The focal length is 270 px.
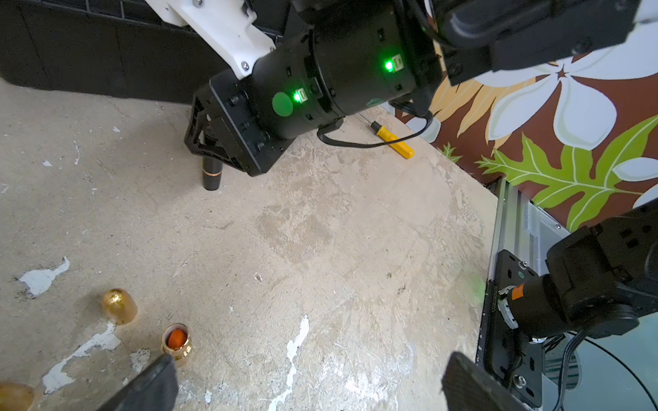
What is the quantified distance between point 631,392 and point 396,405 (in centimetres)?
39.0

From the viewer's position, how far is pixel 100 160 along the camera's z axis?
0.892 feet

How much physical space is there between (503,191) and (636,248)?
13.15 inches

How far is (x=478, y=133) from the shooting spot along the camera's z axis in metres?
0.582

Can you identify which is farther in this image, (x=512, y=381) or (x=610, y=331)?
(x=512, y=381)

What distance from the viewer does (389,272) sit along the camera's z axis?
0.346m

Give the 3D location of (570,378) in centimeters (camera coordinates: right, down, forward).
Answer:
(31.2, 21.1, 36.7)

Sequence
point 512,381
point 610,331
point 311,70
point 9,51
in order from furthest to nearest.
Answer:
point 512,381, point 610,331, point 9,51, point 311,70

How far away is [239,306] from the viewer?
25.1 cm

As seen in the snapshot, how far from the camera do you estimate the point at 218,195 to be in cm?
30.5

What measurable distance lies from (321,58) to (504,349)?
374 mm

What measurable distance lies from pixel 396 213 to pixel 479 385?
0.340 metres

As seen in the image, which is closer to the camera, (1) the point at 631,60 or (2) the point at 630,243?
(2) the point at 630,243

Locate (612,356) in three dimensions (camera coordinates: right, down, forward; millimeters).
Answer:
(421, 212, 426)

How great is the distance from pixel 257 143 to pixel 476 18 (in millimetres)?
137

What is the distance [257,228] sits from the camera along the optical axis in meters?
0.303

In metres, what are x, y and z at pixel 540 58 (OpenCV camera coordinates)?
(0.088, -0.057, 0.121)

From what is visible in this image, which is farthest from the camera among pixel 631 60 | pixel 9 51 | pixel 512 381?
pixel 631 60

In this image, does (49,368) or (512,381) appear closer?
(49,368)

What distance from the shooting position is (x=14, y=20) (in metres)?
0.230

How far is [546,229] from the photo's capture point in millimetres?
558

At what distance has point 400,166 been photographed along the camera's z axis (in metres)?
0.482

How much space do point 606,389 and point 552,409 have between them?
0.501 ft
